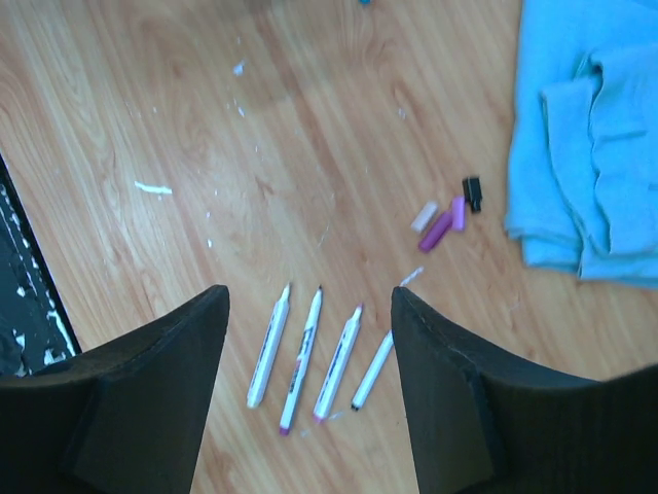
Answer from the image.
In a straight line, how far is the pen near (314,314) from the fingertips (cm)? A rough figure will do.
Roughly 21 centimeters

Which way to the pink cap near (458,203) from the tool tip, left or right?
Right

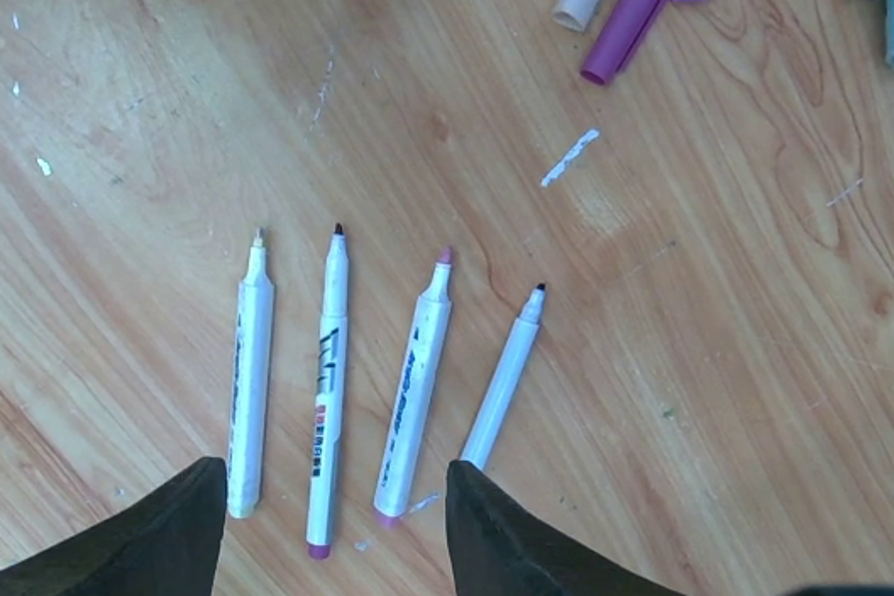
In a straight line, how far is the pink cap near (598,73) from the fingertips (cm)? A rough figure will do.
Roughly 17 centimeters

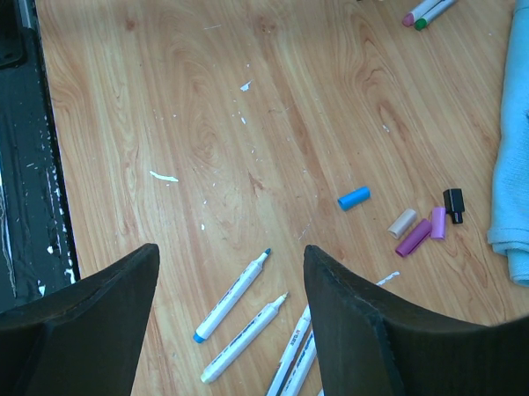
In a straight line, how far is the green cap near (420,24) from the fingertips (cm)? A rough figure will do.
Roughly 38 centimeters

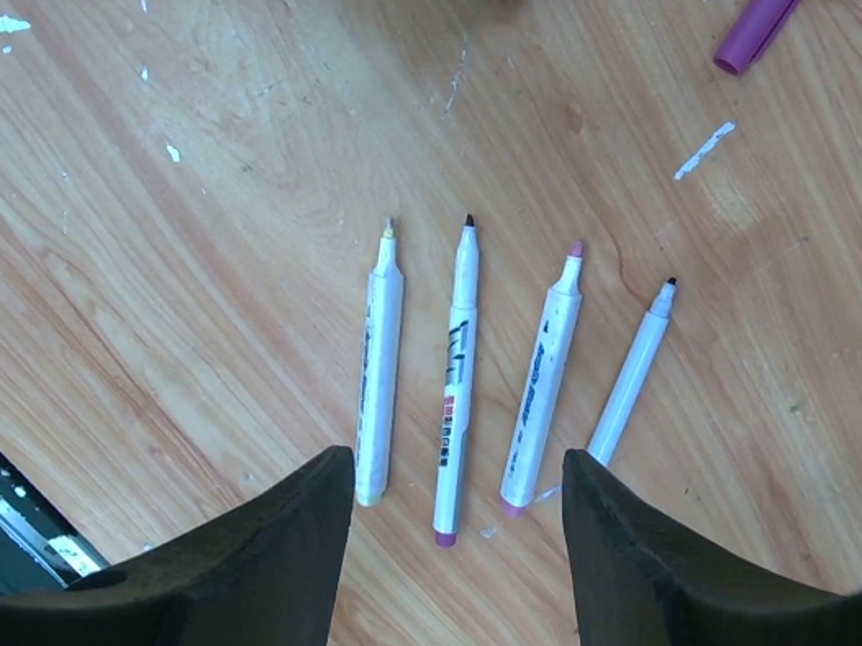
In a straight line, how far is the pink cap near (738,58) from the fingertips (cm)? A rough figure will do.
Roughly 16 centimeters

